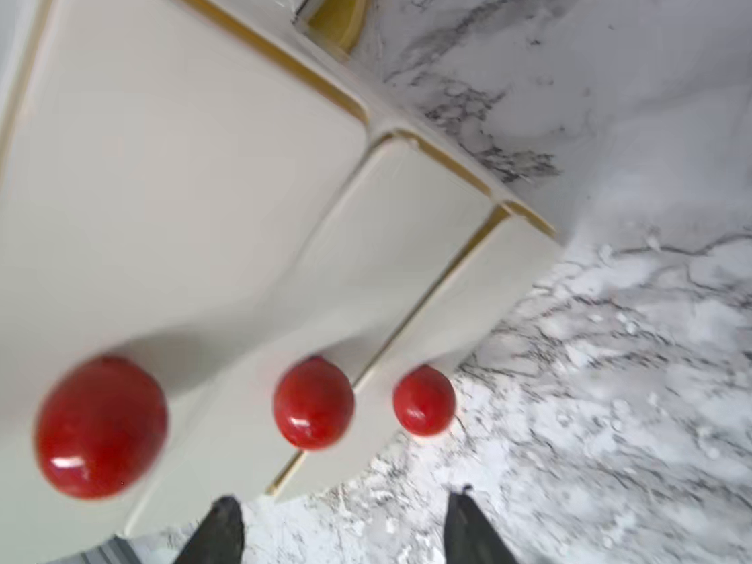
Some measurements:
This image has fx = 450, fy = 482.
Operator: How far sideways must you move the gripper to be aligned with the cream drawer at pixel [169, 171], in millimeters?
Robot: 35 mm to the left
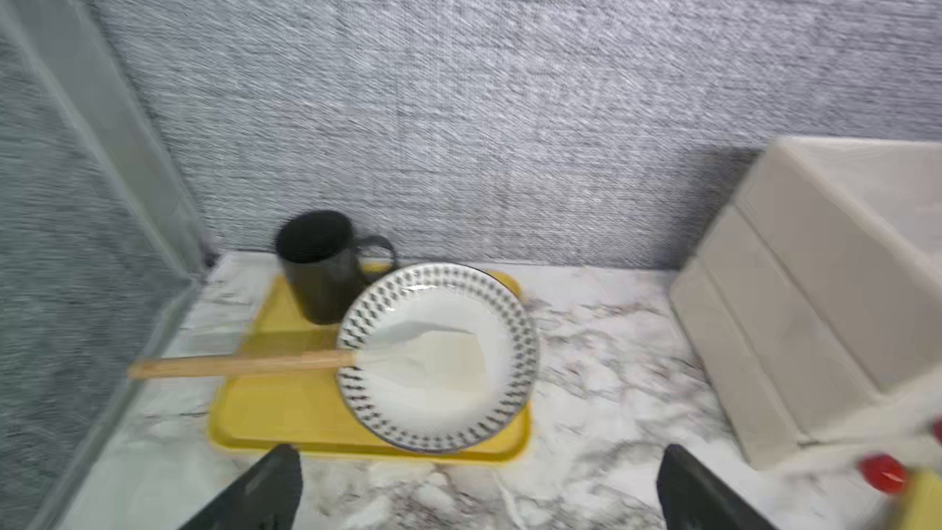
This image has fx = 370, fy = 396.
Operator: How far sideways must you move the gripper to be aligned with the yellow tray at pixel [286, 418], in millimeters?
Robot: 174 mm to the left
